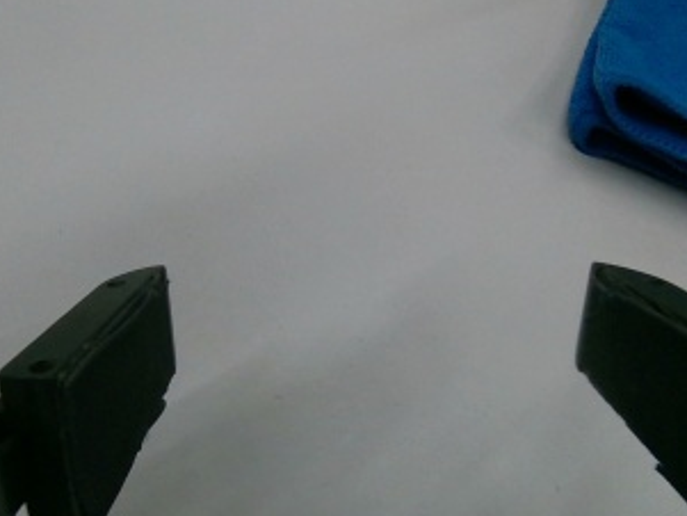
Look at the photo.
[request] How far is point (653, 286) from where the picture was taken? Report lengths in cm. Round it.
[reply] 8
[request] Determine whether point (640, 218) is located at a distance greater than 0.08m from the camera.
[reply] Yes.
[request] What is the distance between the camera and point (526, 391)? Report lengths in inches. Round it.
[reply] 5
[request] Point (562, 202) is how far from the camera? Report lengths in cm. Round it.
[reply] 18
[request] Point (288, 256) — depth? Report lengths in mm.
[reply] 154
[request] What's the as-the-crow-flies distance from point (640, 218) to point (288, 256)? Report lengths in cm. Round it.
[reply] 13
